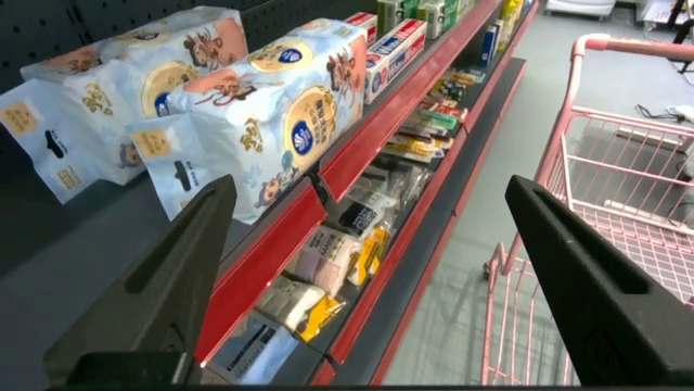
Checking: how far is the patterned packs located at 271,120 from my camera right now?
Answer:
Depth: 0.269 m.
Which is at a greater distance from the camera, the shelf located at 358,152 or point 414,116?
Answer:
My answer is point 414,116.
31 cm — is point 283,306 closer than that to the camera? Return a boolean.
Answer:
False
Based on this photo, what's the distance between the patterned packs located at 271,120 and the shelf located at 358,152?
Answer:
approx 0.152 m
